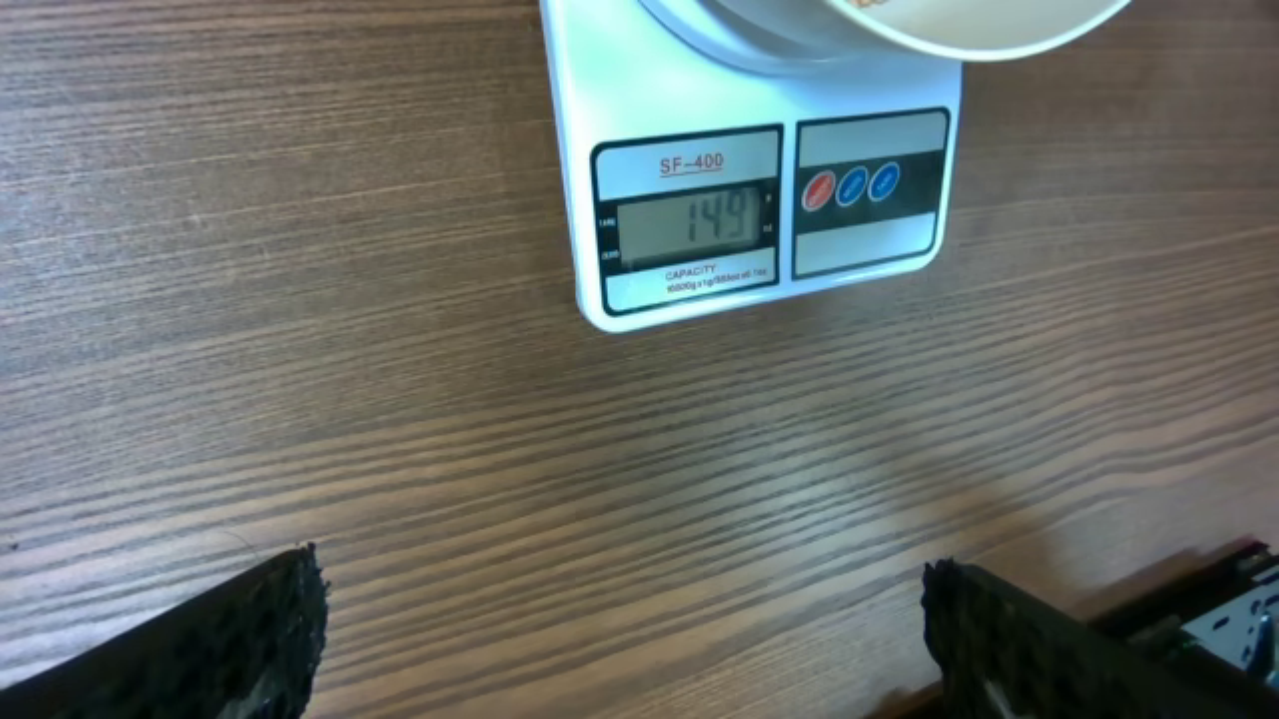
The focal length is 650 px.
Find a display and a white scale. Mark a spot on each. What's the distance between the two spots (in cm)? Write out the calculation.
Display: pixel (700, 222), depth: about 21.5 cm
White scale: pixel (756, 150), depth: about 21.3 cm
Difference across the image: about 3.0 cm
Depth difference = 21.5 - 21.3 = 0.2 cm
Straight-line distance = sqrt(difference across the image^2 + depth difference^2) = sqrt(3.0^2 + 0.2^2) = 3.0 cm
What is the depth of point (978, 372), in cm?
30.6
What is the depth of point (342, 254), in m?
0.19
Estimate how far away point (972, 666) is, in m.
0.09
